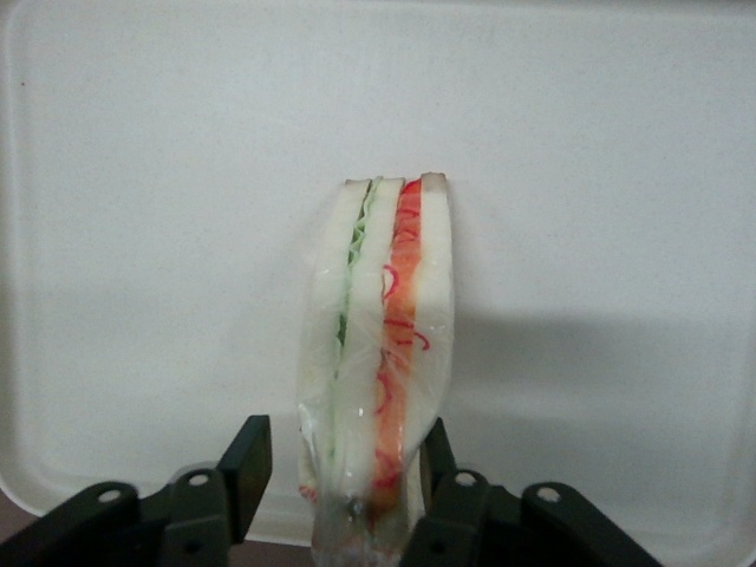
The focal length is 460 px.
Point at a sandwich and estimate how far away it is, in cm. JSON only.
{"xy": [378, 354], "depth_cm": 13.7}
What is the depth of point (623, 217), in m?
0.207
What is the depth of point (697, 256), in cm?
20.7
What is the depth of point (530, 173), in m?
0.207
